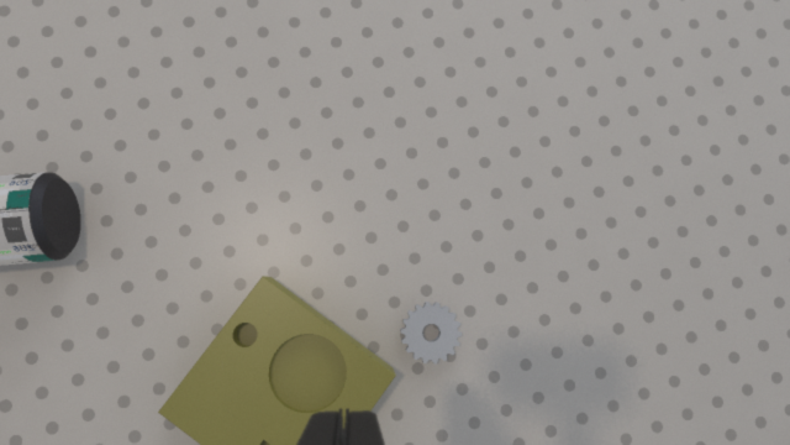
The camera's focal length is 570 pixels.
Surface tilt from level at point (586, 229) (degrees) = 0
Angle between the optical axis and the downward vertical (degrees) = 8
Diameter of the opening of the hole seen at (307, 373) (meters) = 0.045
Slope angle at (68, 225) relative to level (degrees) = 90
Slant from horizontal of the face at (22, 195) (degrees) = 20
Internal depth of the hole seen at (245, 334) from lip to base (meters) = 0.011
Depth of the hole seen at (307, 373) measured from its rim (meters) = 0.006
